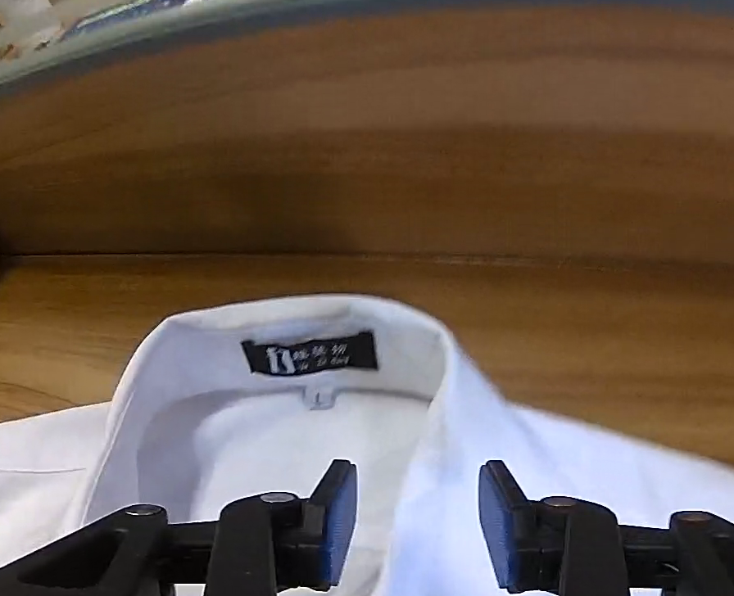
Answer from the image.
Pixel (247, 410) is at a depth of 26.3 centimetres.
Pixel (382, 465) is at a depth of 23.2 centimetres.
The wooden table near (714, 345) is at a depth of 23.0 centimetres.
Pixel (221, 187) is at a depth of 30.2 centimetres.
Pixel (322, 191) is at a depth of 28.4 centimetres.
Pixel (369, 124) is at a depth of 24.5 centimetres.
